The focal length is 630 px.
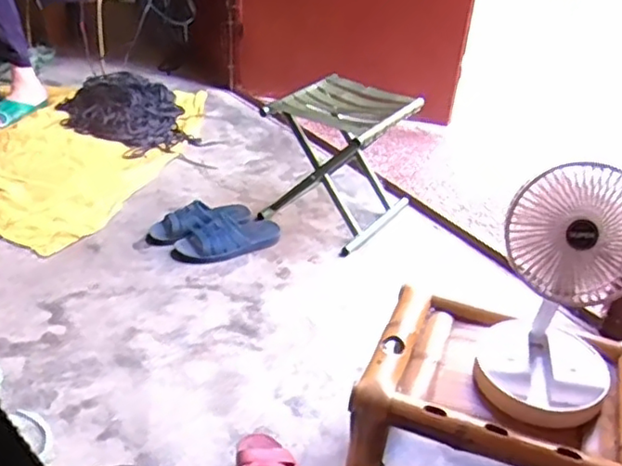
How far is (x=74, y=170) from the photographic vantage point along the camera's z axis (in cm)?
178.5

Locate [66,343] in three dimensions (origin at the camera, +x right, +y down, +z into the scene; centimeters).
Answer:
(-46.0, 20.7, 118.9)

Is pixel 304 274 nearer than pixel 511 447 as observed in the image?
No

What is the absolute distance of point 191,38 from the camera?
2.23 m

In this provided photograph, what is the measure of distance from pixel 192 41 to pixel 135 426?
155.6 centimetres

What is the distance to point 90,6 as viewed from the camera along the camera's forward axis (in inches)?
86.29

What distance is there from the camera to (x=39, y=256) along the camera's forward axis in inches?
55.71

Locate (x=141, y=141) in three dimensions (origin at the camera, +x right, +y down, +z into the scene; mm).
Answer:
(-512, -276, 1911)

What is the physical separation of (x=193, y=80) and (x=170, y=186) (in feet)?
2.33

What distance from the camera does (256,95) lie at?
2.30 meters

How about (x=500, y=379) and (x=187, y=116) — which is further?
(x=187, y=116)

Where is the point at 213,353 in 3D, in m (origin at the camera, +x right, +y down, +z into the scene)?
(-0.183, 0.225, 1.180)

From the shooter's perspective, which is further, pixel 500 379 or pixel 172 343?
pixel 172 343

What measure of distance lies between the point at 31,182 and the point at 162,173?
0.35m

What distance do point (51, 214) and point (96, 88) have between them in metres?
0.67

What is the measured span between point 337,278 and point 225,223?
286 millimetres

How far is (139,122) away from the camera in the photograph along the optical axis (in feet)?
6.36

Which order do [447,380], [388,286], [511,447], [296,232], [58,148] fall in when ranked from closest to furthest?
[511,447] → [447,380] → [388,286] → [296,232] → [58,148]

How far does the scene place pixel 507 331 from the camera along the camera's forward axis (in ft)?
2.98

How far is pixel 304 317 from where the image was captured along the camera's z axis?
1.26m

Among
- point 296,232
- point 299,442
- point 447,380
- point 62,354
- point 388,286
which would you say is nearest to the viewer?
point 447,380

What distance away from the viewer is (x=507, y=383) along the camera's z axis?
783 mm

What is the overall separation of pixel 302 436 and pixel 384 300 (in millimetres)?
369
